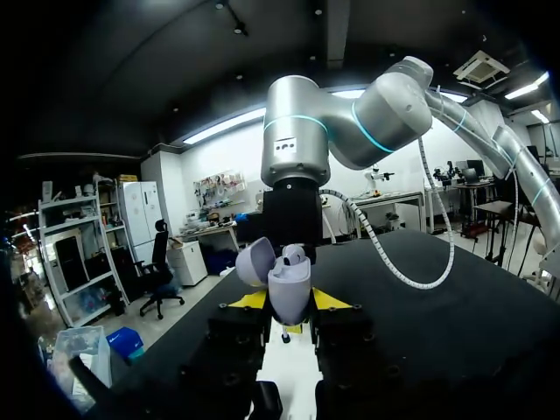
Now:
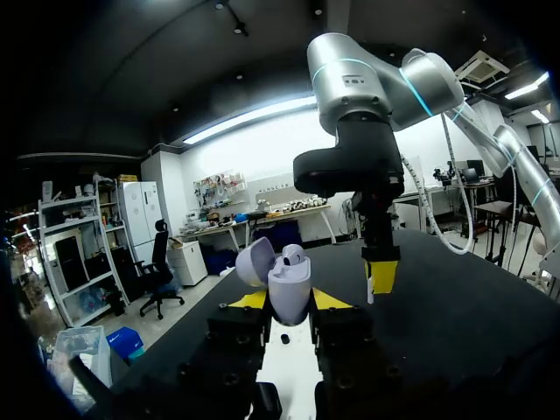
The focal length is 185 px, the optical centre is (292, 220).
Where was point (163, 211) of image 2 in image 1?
[163, 211]
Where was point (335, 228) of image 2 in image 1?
[335, 228]
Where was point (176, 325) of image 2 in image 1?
[176, 325]
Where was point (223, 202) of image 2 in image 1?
[223, 202]
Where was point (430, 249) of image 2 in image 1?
[430, 250]
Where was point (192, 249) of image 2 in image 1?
[192, 249]
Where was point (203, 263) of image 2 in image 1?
[203, 263]
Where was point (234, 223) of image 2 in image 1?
[234, 223]
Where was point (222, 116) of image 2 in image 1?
[222, 116]
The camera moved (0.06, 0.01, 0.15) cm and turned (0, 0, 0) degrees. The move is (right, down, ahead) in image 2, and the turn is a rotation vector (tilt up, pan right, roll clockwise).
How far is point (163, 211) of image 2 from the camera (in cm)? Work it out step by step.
Same point in image 1: (163, 211)
Lens distortion: too large to triangulate
Depth by eye ≈ 288.8 cm
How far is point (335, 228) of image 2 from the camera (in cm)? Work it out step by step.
Same point in image 1: (335, 228)
Lens distortion: small
Without the rotation = (335, 228) rotated by (0, 0, 0) degrees = (335, 228)
Shift in x = 335 - 335 = 0 px, too small to triangulate
Depth by eye ≈ 300.1 cm
